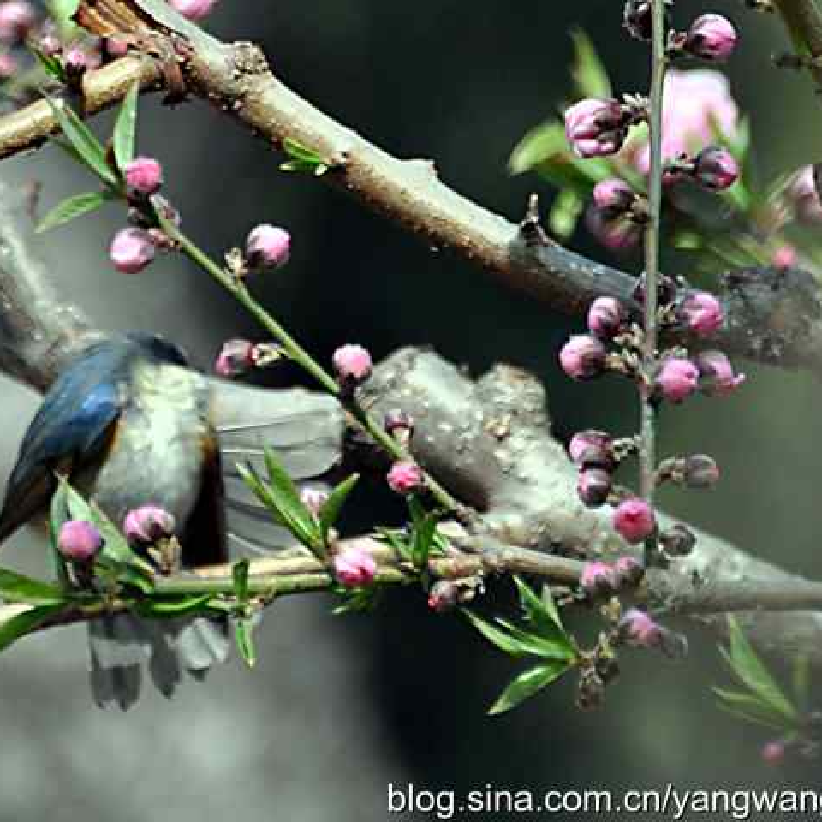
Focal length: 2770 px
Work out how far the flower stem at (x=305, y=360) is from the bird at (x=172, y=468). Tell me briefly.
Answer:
Roughly 12.9 inches.
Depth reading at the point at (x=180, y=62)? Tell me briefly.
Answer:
Around 26.6 inches.
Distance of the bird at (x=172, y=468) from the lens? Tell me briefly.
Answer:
Close to 38.5 inches.
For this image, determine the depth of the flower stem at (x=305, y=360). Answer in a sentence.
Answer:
The depth is 25.8 inches.
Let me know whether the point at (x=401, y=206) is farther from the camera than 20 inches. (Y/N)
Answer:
Y
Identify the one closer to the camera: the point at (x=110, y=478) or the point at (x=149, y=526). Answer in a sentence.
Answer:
The point at (x=149, y=526) is in front.
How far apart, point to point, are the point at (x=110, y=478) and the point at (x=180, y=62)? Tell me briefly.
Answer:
Roughly 13.0 inches in a straight line.
